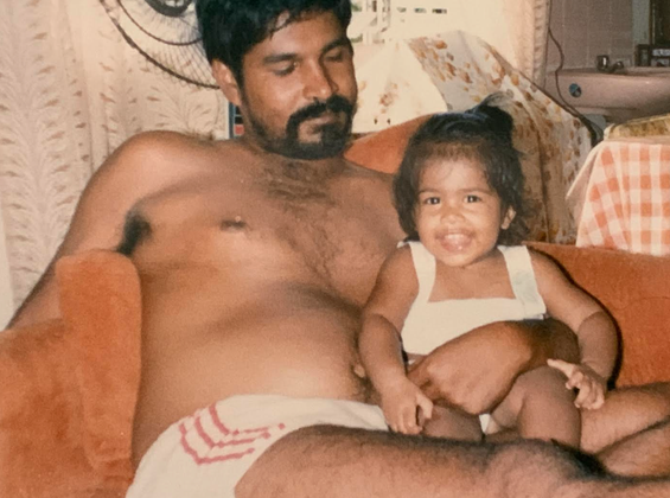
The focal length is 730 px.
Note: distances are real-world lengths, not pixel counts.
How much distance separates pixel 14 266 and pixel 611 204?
1208 mm

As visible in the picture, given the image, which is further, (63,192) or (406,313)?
(63,192)

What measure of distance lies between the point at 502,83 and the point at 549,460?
72.9 inches

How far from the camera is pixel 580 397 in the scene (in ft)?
2.96

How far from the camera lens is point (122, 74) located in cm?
162

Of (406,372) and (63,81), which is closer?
(406,372)

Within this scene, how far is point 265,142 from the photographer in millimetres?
1158

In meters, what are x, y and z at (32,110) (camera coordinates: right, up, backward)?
(-0.63, 0.29, -1.49)

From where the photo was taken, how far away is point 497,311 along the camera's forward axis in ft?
3.31

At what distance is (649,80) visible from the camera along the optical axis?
8.48ft

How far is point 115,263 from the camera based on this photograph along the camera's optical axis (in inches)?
39.5

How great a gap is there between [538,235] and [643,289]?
2.20 feet

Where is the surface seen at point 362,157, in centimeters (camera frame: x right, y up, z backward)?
(5, 16, -128)

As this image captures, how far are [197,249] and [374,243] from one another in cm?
27

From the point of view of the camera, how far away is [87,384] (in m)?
0.96

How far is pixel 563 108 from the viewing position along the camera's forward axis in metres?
2.49

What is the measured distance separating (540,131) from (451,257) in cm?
126

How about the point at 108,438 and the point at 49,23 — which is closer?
the point at 108,438

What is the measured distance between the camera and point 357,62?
2.22 metres

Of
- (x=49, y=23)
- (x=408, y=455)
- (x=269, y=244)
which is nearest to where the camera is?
(x=408, y=455)

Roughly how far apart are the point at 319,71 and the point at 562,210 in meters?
0.97

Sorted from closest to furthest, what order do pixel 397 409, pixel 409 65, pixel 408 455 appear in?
pixel 408 455 → pixel 397 409 → pixel 409 65

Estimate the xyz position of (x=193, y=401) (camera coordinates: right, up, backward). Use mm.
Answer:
(-182, -196, -934)
